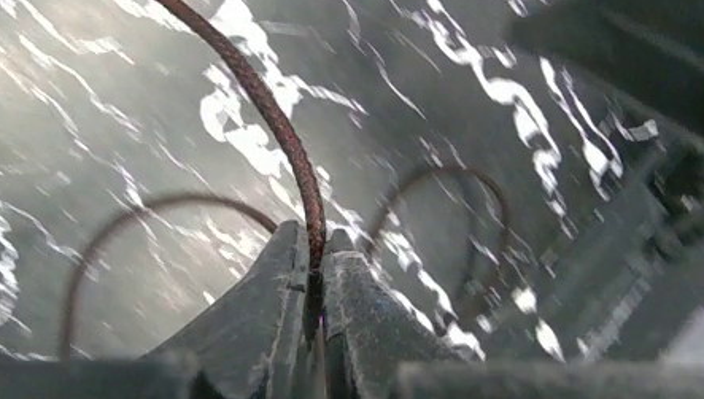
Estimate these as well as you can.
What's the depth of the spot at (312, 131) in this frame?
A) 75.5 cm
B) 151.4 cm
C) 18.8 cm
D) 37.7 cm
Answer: D
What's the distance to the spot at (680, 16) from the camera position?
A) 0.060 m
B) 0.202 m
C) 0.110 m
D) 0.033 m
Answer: B
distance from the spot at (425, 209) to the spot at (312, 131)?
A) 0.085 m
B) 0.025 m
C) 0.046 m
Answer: A
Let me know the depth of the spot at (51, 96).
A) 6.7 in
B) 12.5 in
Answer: B
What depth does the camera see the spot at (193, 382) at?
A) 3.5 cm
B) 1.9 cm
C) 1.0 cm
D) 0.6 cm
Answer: A
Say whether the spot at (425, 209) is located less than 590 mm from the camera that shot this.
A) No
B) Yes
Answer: B
